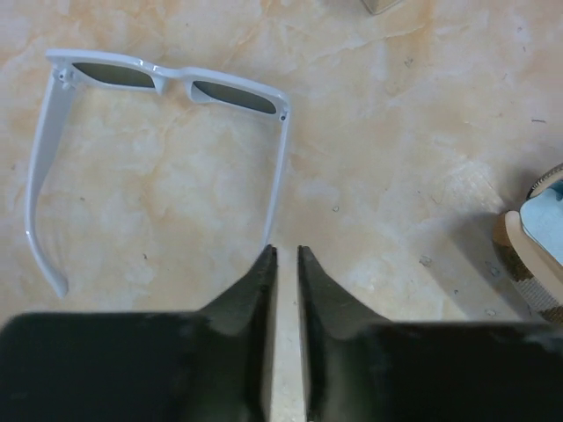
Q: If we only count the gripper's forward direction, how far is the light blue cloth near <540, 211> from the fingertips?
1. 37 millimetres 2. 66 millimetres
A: 1
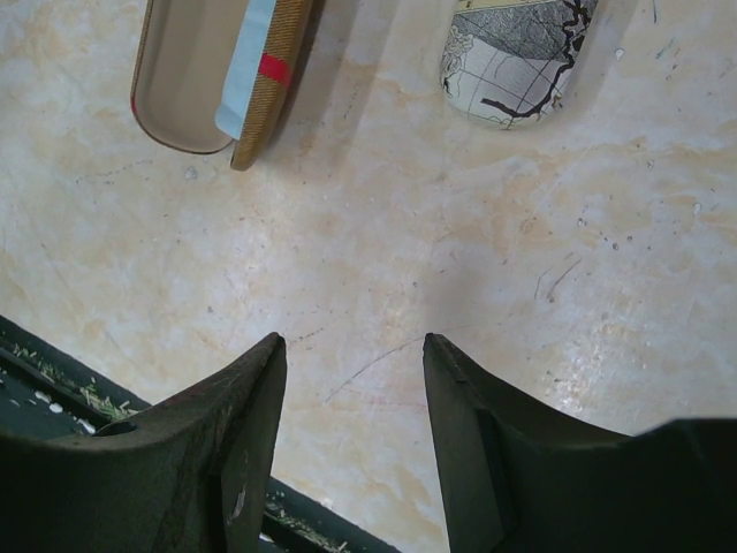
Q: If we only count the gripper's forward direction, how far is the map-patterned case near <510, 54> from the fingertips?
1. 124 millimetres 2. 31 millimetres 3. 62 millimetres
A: 1
